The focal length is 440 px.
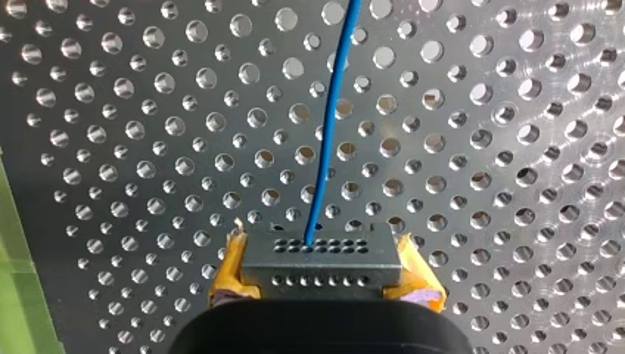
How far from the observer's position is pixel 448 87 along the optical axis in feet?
0.635

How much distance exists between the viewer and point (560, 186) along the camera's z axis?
0.205m

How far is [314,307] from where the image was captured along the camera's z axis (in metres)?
0.081

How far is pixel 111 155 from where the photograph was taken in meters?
0.220

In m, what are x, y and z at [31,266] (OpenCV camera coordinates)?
(-0.158, 0.043, 0.250)

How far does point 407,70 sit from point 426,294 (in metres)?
0.113

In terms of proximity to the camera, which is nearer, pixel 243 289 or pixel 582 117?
pixel 243 289

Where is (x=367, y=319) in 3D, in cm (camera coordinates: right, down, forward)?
(0.9, 2.3, 7.8)

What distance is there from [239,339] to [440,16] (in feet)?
0.518

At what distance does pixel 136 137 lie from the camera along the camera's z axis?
21.6 centimetres

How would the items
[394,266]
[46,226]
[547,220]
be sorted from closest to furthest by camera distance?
[394,266]
[547,220]
[46,226]

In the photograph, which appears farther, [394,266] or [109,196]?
[109,196]

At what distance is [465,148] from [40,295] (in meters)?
0.246

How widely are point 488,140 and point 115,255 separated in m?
0.200

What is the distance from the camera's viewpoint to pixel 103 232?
0.778ft

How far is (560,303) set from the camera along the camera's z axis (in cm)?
22.7

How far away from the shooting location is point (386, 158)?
0.207 meters
